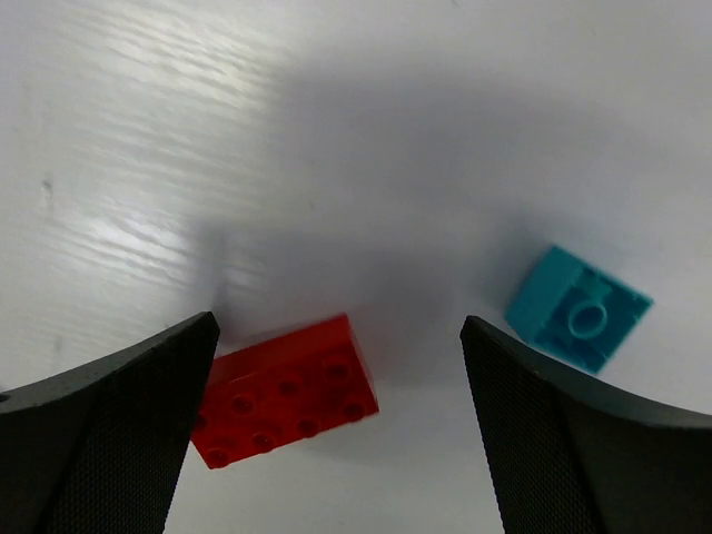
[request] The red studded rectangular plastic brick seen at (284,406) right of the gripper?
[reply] Nope.
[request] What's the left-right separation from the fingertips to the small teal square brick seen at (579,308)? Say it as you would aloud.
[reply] Right by eight centimetres.
